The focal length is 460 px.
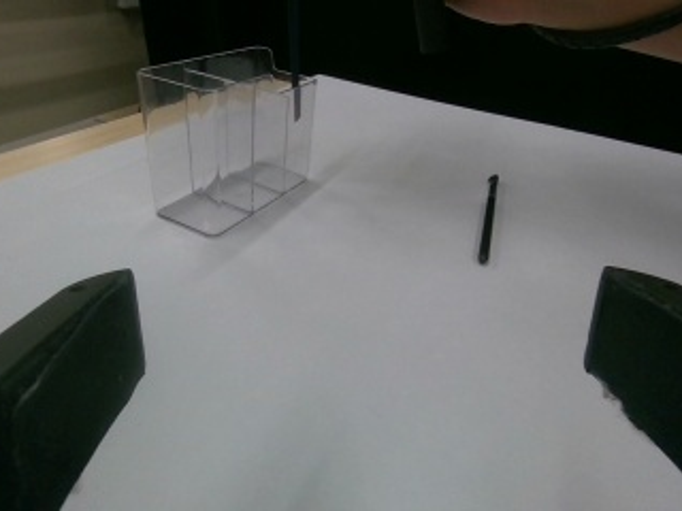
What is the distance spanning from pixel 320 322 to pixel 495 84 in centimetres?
78.0

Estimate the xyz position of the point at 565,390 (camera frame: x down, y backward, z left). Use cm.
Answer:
(6.8, -23.7, -11.3)

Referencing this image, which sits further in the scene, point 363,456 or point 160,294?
point 160,294

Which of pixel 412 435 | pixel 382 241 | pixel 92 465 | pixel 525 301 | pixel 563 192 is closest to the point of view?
pixel 92 465

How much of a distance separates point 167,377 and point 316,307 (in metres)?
0.09

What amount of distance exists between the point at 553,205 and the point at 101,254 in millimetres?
364

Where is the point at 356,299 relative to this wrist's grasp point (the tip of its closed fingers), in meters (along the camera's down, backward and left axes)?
(0.019, -0.164, -0.005)

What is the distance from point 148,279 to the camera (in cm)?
27.1

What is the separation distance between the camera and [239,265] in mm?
293

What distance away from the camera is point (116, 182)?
364 millimetres

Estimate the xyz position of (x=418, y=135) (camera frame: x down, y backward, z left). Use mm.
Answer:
(-136, -529, -87)

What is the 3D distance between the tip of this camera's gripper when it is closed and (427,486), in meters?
0.12

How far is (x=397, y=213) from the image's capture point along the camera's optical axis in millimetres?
370

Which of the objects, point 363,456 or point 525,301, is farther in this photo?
point 525,301

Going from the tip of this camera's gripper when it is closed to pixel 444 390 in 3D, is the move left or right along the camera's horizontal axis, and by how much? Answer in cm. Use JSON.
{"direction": "right", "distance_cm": 4.6}

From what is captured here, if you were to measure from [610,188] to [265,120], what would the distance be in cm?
34.2

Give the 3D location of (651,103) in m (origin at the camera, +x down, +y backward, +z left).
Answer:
(-0.250, -0.778, -0.507)

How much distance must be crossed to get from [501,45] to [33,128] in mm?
1362

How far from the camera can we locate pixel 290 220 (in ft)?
1.13

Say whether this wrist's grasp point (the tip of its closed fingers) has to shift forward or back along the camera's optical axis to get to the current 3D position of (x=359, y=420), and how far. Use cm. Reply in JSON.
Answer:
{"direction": "forward", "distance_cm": 9.4}

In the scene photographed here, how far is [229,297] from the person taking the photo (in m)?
0.27

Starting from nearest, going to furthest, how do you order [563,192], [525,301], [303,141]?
[525,301] → [303,141] → [563,192]

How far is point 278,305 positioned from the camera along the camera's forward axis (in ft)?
0.87

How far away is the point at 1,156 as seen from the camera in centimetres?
42.7

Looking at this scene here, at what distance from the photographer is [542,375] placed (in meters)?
0.24

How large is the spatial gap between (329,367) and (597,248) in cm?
24.6

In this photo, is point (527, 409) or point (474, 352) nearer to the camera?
point (527, 409)
